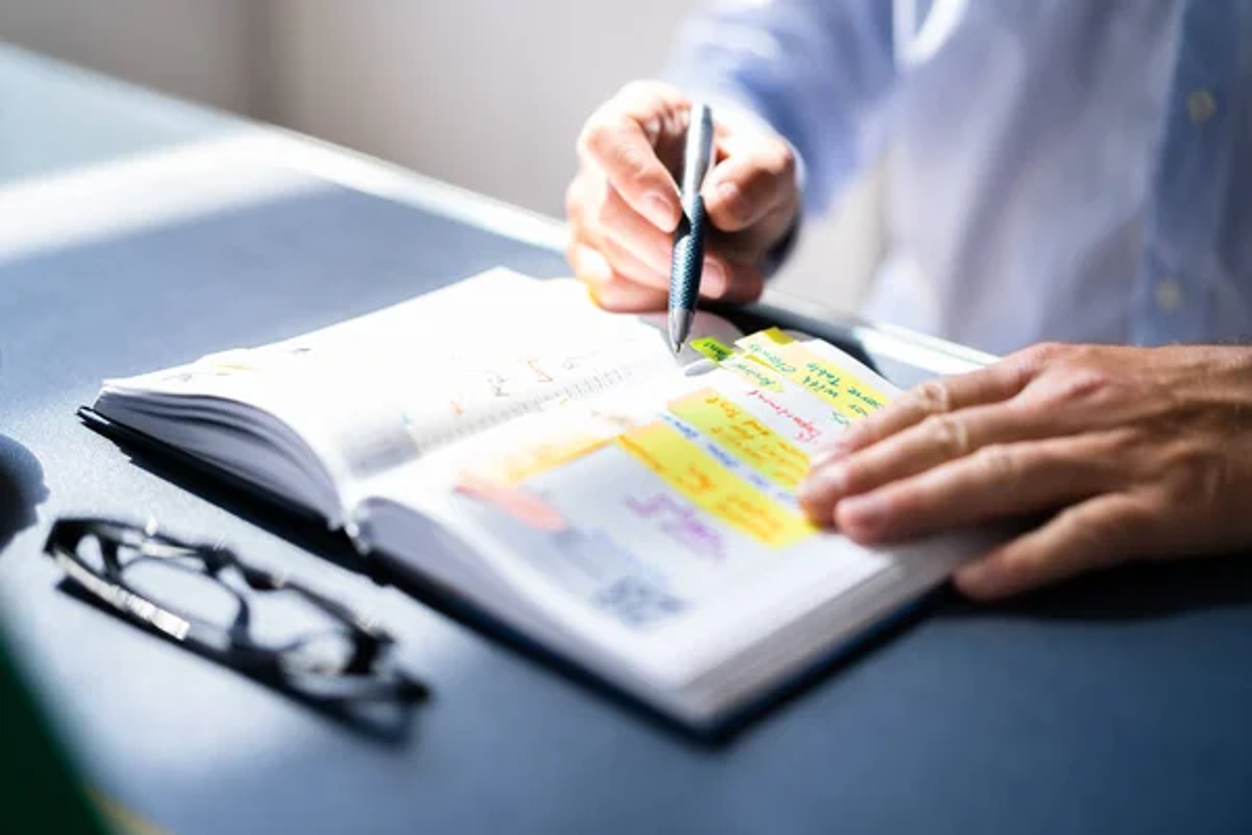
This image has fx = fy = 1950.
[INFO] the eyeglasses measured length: 5.6 inches
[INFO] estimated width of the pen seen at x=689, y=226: 0.4 inches
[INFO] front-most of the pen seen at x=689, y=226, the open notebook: the open notebook
